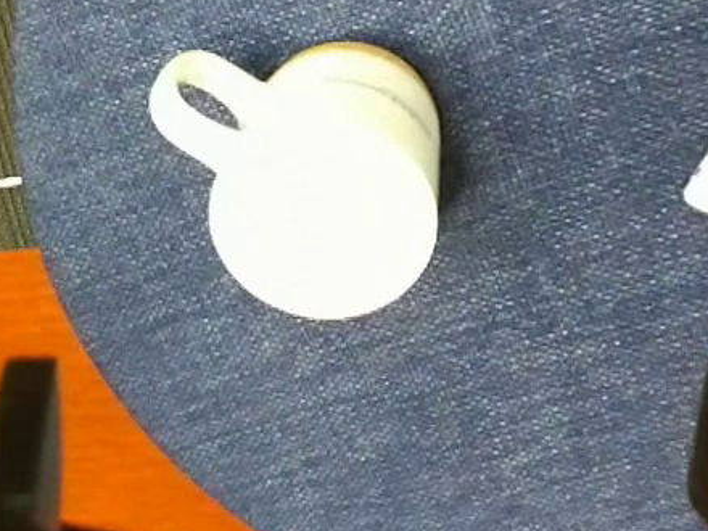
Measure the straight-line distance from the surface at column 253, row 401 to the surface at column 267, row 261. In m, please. Best guess: 0.196 m.
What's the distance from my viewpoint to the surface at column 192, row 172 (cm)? Around 58.2 cm.
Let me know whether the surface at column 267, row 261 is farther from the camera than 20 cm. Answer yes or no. Yes
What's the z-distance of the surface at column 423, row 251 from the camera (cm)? Depth: 47.0 cm.
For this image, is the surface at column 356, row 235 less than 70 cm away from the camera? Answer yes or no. Yes
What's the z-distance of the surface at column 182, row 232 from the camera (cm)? Depth: 59.8 cm.
